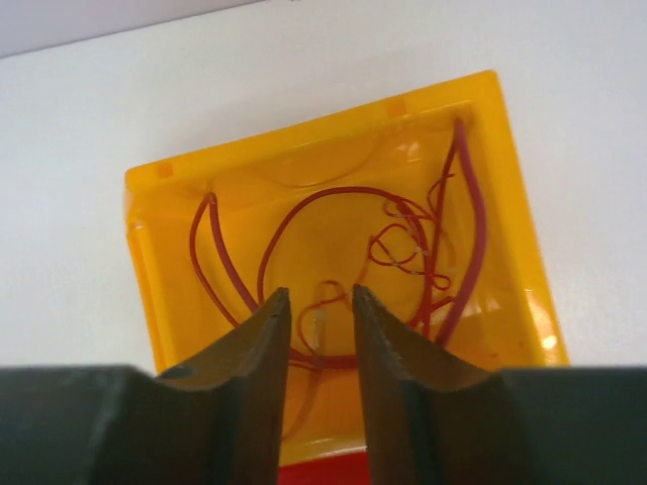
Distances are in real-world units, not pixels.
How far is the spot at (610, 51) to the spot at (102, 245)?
29.6 centimeters

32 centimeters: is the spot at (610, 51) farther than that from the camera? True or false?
False

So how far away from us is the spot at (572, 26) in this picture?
19.5 centimeters

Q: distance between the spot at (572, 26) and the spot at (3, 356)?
38.2 centimeters

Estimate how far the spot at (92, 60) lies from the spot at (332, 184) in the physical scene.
17.0 centimeters

